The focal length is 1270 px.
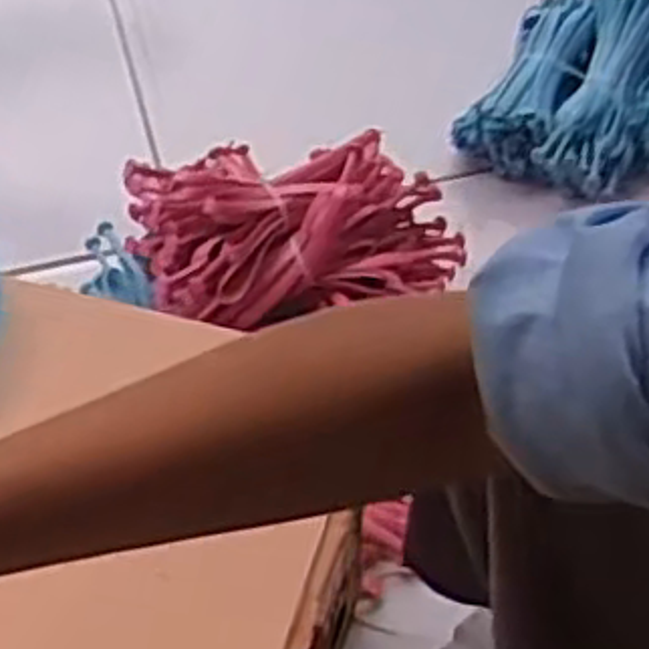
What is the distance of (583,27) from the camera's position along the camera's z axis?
40.85 inches

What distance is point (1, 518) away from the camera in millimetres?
364

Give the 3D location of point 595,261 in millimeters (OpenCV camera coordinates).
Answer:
(73, -17, 343)

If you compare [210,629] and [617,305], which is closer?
[617,305]

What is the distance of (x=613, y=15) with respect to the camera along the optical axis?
1020mm

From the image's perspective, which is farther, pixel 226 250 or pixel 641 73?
pixel 641 73

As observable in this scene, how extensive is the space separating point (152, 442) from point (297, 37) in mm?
1051

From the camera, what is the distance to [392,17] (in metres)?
1.37

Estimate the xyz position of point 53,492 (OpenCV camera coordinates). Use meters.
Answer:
(-0.080, 0.049, 0.369)

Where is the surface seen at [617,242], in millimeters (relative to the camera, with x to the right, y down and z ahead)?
(80, -22, 347)

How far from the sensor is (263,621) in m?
0.54

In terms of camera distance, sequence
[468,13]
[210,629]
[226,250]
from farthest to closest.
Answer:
1. [468,13]
2. [226,250]
3. [210,629]

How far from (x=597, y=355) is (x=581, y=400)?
0.01 metres

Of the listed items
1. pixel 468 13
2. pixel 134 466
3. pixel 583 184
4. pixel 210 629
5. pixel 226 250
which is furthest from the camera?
pixel 468 13

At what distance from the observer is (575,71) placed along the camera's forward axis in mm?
1023

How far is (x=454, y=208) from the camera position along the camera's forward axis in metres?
1.02

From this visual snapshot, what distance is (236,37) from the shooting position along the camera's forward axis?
4.439 feet

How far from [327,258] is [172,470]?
1.692 ft

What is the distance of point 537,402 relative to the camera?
0.34 meters

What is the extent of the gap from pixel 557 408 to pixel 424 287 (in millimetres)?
560

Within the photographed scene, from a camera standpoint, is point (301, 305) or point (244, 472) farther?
point (301, 305)

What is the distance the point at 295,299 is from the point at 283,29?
549 millimetres

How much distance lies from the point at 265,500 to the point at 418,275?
513 mm
